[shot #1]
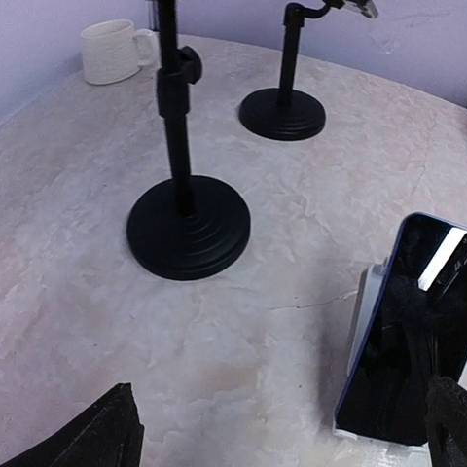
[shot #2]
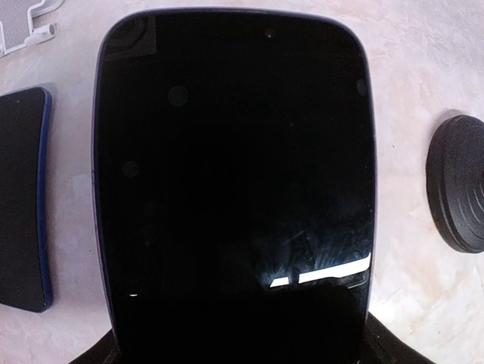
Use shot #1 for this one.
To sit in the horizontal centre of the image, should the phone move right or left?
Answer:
Left.
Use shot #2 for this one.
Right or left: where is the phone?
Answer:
Left.
